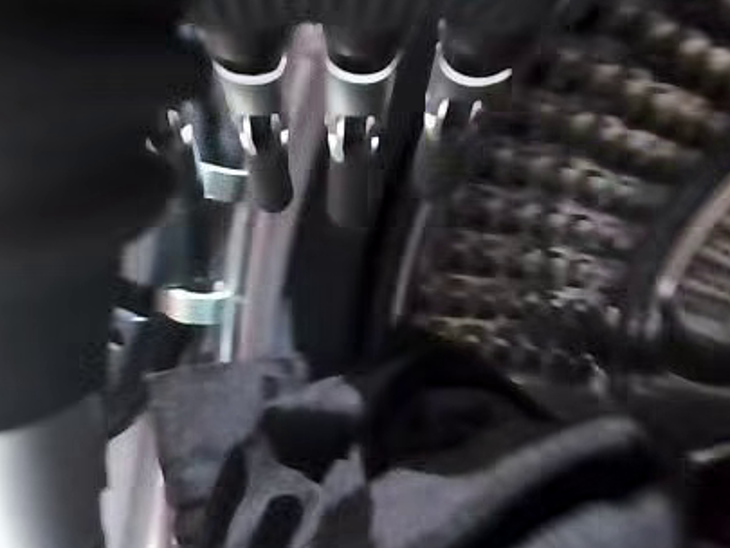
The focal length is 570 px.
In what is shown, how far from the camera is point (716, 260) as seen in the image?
20.50 inches

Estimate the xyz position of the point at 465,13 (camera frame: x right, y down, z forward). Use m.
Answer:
(0.012, -0.033, 0.080)

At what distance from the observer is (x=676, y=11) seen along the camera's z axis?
41.8 centimetres

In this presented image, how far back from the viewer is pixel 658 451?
0.130 meters

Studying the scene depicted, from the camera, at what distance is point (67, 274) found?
0.066 metres

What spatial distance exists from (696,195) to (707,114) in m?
0.066

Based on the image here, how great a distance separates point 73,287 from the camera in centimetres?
6.8

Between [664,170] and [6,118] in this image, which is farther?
[664,170]

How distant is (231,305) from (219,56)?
0.204 m

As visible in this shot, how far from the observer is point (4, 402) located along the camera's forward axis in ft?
0.225

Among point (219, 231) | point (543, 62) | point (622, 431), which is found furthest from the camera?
point (543, 62)

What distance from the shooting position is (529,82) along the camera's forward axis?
43.1cm

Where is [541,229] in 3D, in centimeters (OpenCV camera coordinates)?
(13.6, -3.2, 48.0)

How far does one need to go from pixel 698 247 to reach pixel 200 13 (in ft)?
1.750

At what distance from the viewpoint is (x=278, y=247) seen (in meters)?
0.305

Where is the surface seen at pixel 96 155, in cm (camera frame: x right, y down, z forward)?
(-3.0, -1.3, 6.2)

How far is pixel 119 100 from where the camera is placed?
6.1cm

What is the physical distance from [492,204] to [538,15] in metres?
0.378

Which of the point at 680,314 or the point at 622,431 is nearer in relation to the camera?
the point at 622,431

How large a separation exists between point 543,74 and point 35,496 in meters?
0.424

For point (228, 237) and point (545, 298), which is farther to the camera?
point (545, 298)

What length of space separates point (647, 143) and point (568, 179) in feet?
0.193

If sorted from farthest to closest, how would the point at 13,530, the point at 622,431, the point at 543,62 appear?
the point at 543,62 → the point at 622,431 → the point at 13,530
